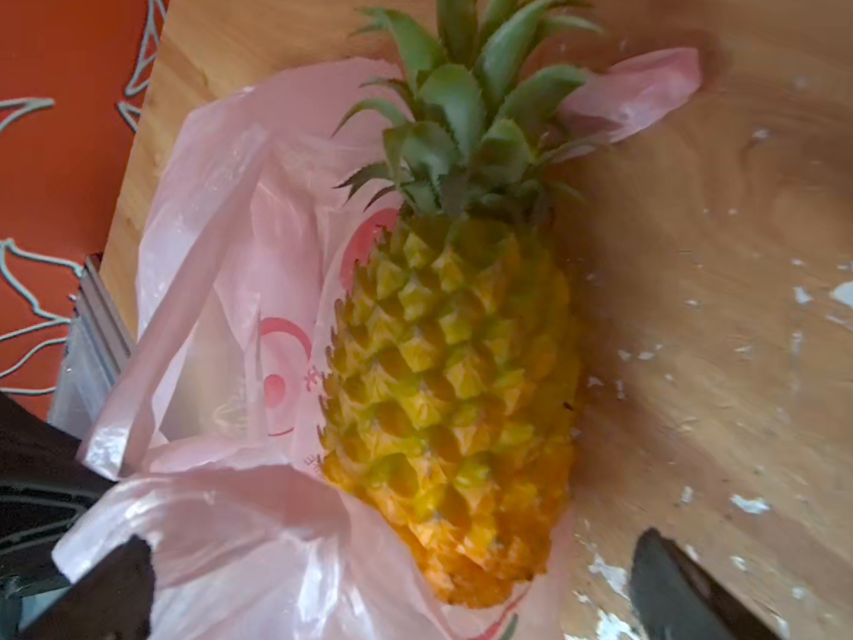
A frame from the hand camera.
How much approach distance remains between the fingertips and the pineapple in metres?
Answer: 0.077 m.
How far left or right of the fingertips is the pineapple in metres?
Answer: Right 0.018 m.
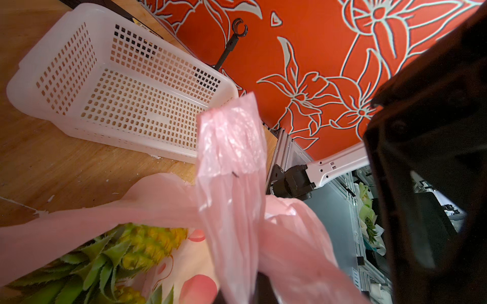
How far left or right of the fingertips is the plastic bag at <261, 245> in metres?
Answer: Right 0.007 m.
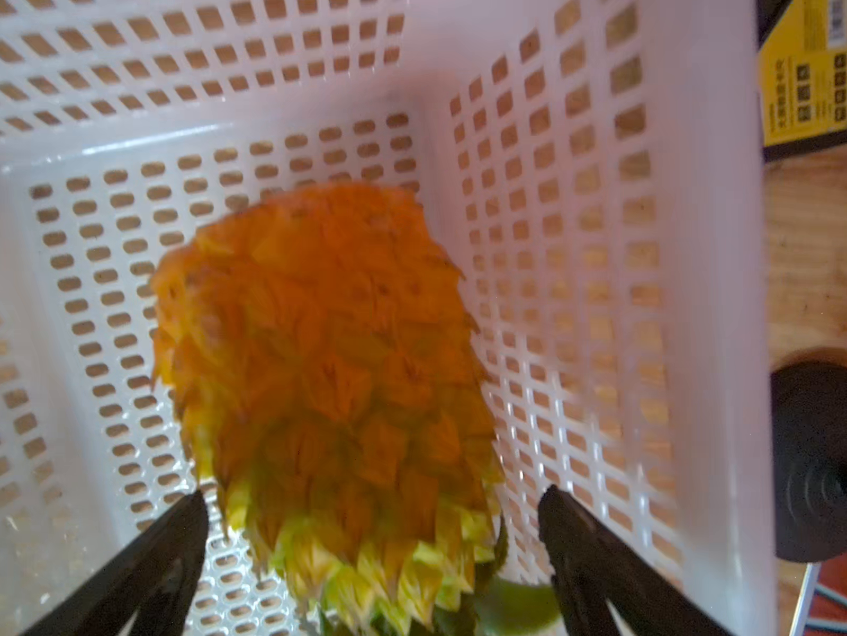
How far left or right of the fingertips is the white basket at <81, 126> in metres?
Answer: Left 0.119 m.
